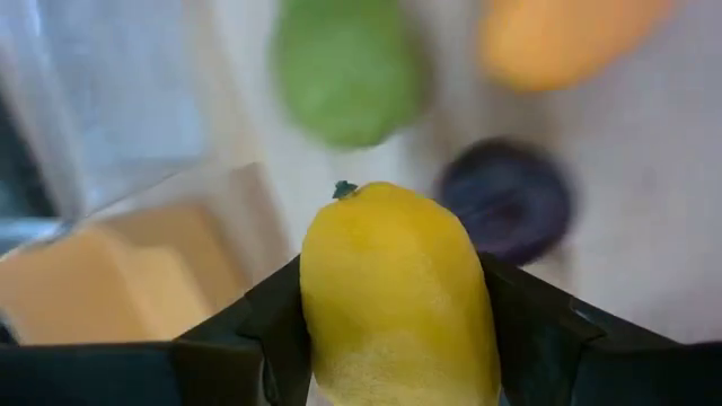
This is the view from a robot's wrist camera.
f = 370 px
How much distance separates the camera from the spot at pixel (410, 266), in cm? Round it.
7 cm
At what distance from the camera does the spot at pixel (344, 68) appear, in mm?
155 mm
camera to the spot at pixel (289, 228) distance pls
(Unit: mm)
255 mm
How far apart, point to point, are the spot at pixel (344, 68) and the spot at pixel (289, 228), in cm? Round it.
13 cm
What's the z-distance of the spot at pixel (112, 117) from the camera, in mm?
273 mm
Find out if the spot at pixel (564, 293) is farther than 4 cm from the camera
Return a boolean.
True
